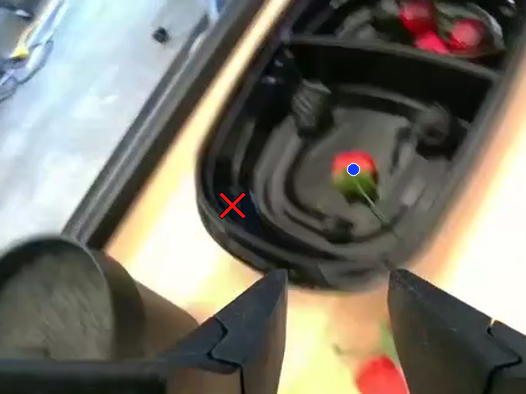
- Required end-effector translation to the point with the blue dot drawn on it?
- right 0.023 meters / up 0.006 meters / forward 0.127 meters
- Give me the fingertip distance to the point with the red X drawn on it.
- 0.148 meters
